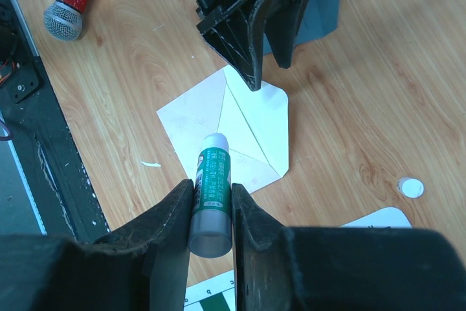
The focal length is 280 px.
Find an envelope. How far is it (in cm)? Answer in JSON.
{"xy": [219, 107], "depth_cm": 36.8}
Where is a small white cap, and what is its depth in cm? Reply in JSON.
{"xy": [410, 184], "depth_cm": 28.5}
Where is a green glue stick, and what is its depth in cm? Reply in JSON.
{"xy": [209, 239], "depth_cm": 11.6}
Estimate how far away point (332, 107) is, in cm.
32.5
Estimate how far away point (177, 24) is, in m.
0.386
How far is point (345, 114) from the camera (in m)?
0.322
